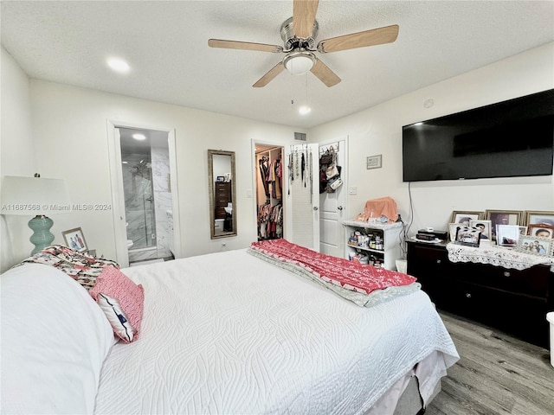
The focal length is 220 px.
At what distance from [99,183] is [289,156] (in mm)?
2755

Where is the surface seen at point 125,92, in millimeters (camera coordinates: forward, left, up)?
(2627, 1771, 1355)

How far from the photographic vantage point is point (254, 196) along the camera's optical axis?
3729mm

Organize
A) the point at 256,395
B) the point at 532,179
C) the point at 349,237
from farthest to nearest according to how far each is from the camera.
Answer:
the point at 349,237
the point at 532,179
the point at 256,395

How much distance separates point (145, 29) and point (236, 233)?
8.50ft

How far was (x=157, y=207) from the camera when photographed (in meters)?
4.61

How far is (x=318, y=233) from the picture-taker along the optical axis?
3.88 meters

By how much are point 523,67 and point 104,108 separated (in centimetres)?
431

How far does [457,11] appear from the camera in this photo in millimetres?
1565

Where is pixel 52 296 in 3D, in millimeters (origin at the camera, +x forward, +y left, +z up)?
(774, 776, -307)

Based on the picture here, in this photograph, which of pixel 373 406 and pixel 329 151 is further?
pixel 329 151

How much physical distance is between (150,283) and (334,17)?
2.26 m

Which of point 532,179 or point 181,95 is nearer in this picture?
point 532,179

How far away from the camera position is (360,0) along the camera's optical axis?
1473 mm

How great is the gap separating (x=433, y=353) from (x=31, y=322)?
183cm

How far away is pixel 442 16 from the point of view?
160 cm

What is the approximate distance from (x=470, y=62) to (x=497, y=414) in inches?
111

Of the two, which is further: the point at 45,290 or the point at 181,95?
the point at 181,95

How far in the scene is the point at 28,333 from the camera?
0.59 m

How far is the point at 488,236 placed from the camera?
7.18 feet

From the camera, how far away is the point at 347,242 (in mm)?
3451

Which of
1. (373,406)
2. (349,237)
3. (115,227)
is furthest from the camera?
(349,237)

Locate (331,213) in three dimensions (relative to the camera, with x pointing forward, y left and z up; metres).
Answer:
(4.00, -0.97, -0.12)
